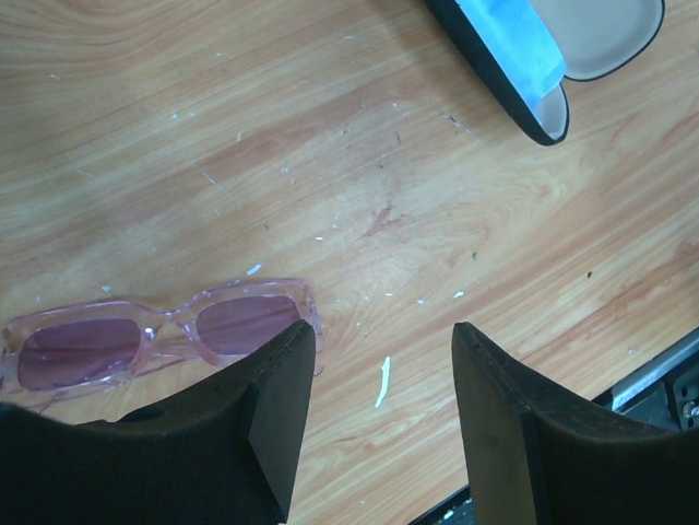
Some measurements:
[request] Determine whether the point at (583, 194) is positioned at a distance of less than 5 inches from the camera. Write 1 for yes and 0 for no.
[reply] 0
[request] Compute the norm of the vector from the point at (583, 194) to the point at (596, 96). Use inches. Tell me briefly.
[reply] It comes to 2.4 inches.
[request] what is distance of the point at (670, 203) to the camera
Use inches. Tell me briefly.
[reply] About 12.8 inches.
